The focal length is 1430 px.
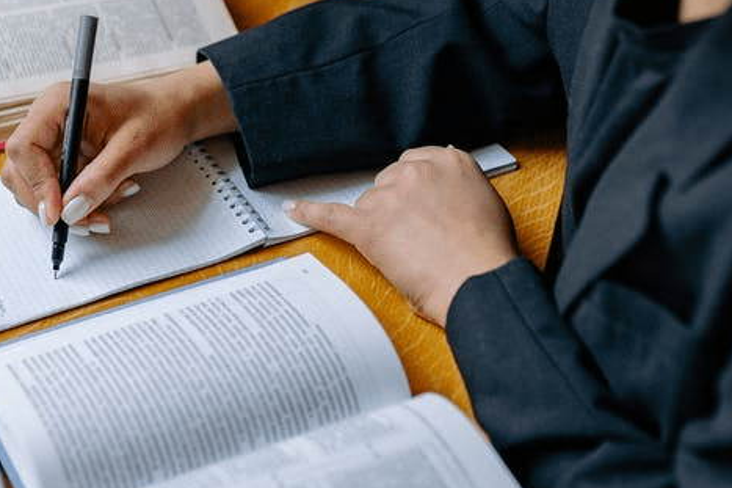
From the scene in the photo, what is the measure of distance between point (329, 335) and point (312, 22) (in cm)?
31

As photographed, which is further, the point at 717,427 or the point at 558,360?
the point at 558,360

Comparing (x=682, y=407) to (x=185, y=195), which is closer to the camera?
(x=682, y=407)

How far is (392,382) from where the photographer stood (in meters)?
0.83

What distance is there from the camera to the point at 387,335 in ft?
2.86

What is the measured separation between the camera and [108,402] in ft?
2.53

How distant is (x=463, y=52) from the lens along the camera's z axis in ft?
3.42

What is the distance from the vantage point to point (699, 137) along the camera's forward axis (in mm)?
680

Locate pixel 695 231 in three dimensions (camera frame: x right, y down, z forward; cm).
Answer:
(16, -1, 69)

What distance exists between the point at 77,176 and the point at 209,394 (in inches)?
8.6

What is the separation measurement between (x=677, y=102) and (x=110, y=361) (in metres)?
0.34

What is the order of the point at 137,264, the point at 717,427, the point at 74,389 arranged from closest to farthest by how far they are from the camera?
the point at 717,427 → the point at 74,389 → the point at 137,264

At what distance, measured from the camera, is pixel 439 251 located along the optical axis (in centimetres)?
91

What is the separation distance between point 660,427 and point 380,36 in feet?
1.32

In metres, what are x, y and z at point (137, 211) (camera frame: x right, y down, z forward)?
(-0.16, -0.02, 0.97)

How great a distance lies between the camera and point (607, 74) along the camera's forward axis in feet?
2.63

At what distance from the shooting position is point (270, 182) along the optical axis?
100 cm

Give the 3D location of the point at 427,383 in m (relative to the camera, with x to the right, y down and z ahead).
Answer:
(0.04, 0.08, 0.87)

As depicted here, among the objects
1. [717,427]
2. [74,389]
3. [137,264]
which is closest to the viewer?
[717,427]

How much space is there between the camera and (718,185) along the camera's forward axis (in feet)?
2.19

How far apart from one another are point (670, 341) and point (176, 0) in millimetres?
580

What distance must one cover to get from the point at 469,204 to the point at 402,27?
18 cm

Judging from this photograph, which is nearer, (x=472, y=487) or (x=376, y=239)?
(x=472, y=487)
